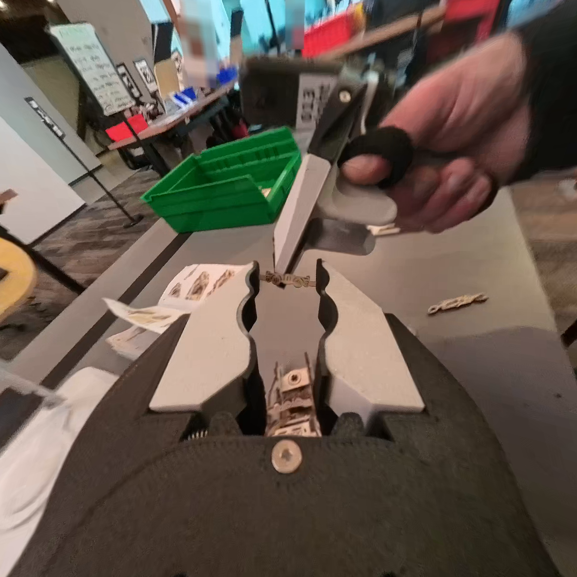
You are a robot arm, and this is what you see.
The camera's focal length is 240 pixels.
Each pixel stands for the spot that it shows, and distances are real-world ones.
The distance from the spot at pixel (245, 264) to the spot at pixel (336, 96) is 12.1 inches.
The estimated distance from the spot at pixel (83, 247) to the spot at pixel (547, 385) is 145.1 inches.
From where the picture was taken, the spot at pixel (336, 96) is about 5.0 inches away.
The real-world distance between the spot at pixel (142, 337) and the spot at pixel (442, 147) is approximately 15.6 inches.
Looking through the camera, the spot at pixel (547, 385) is about 7.3 inches away.
From the viewpoint of this photo, the spot at pixel (245, 264) is 16.3 inches away.
